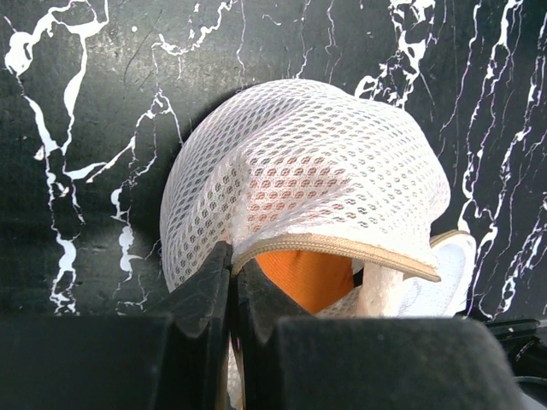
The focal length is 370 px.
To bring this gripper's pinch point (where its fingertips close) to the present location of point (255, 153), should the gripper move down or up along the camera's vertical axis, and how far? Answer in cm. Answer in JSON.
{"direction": "up", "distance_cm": 3.9}

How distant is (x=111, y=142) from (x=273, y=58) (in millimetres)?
112

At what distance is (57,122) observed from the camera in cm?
18.3

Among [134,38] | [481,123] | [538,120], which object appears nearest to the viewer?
[134,38]

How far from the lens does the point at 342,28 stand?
0.829ft

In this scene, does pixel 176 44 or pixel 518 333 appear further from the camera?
pixel 518 333

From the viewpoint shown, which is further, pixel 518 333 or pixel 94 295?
pixel 518 333

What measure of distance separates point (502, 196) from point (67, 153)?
387 millimetres

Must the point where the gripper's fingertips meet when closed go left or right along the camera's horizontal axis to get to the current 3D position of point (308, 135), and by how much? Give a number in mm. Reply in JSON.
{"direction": "right", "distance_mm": 29}

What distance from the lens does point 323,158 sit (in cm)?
12.9

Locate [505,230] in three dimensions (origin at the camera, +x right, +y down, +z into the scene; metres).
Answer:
(0.238, 0.026, 0.400)

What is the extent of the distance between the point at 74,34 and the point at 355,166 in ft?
0.513

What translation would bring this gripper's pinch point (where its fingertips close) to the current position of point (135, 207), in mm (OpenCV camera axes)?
(-65, -18, 65)

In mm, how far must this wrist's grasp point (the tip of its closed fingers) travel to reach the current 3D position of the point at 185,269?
23

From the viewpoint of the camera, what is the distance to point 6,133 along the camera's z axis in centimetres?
17.3

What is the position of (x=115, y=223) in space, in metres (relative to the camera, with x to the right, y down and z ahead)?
(-0.093, 0.011, 0.210)

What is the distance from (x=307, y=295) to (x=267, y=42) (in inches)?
6.38

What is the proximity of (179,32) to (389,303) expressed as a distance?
19.2cm

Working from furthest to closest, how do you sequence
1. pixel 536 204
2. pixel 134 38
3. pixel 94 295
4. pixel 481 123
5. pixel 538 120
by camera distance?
1. pixel 536 204
2. pixel 538 120
3. pixel 481 123
4. pixel 94 295
5. pixel 134 38

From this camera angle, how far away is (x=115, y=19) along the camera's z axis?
0.186m

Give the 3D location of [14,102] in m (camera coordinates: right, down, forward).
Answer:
(-0.129, -0.051, 0.172)

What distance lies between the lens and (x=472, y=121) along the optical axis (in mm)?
336

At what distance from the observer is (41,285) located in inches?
7.77

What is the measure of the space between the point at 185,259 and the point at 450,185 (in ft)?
0.901

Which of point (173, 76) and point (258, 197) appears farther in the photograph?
point (173, 76)

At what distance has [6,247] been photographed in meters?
0.184

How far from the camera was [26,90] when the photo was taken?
0.173 m
